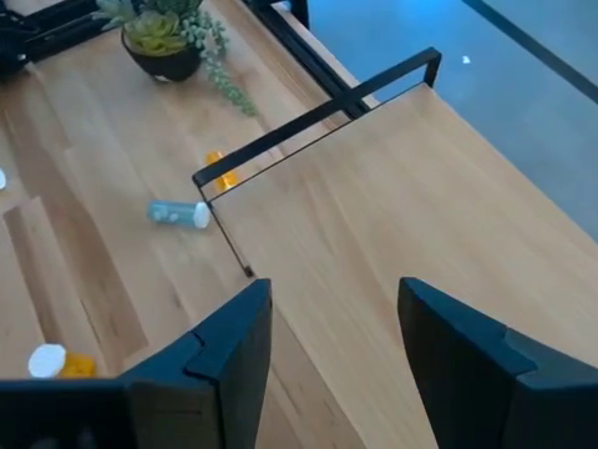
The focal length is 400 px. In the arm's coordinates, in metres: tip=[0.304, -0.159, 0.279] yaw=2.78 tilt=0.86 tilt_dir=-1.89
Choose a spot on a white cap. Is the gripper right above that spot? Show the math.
White cap: at (47, 359)
Going straight down, the gripper lands at: (334, 374)
Gap right in the image ≈ -0.233 m
Gap up in the image ≈ 0.024 m
Image right, in the arm's axes = (cos(yaw), sin(yaw)) = (cos(2.78), sin(2.78)) = (-0.935, 0.354)
Image up, in the arm's axes = (-sin(yaw), cos(yaw)) = (-0.354, -0.935)
Move = gap right × image right + gap up × image up = -0.233 × (-0.935, 0.354) + 0.024 × (-0.354, -0.935) = (0.209, -0.105) m
Target = tip + move = (0.304, -0.159) + (0.209, -0.105) = (0.513, -0.264) m
Distance to move = √(0.209² + (-0.105)²) = 0.234 m
Lined up (within 0.02 m)? 0.234 ≥ 0.02, so no
